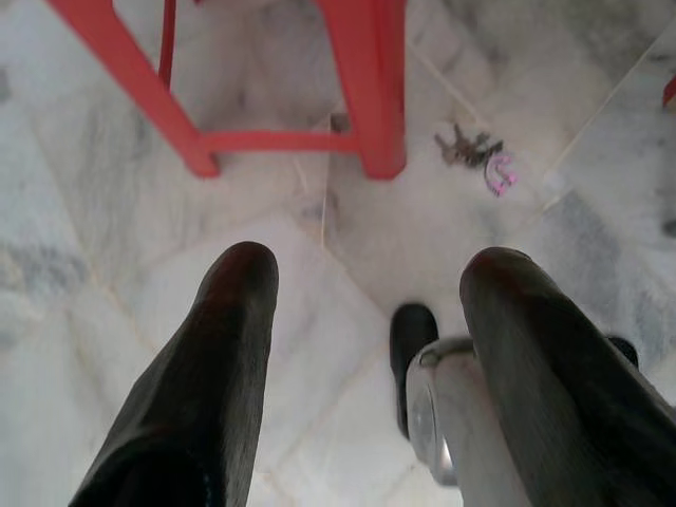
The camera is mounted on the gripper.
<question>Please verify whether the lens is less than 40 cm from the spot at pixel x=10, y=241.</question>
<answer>No.</answer>
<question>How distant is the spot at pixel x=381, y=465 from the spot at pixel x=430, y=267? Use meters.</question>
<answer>~0.290 m</answer>
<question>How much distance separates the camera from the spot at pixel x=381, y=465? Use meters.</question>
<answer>0.611 m, roughly.</answer>
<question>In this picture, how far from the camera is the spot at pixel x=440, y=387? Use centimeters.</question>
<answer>The camera is 28.3 cm from the spot at pixel x=440, y=387.</answer>
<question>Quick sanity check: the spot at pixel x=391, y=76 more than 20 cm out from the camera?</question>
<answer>Yes.</answer>
